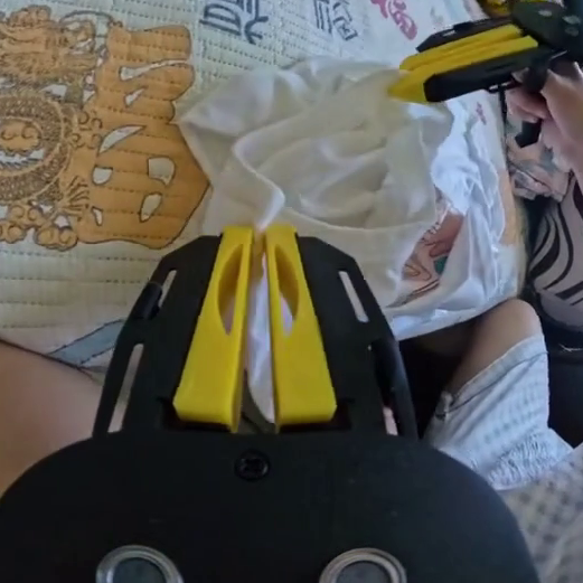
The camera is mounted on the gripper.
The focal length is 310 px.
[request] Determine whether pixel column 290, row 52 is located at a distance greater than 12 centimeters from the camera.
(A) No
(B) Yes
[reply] B
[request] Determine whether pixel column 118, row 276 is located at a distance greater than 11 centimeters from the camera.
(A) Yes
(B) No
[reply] A
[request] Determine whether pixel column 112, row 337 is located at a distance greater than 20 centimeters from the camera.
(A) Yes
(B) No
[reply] B
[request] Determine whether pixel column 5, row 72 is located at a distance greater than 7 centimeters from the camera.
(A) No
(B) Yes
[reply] B
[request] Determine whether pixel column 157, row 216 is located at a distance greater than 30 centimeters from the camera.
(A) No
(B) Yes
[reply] A
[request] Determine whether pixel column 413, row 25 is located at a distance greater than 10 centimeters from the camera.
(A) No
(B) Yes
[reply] B
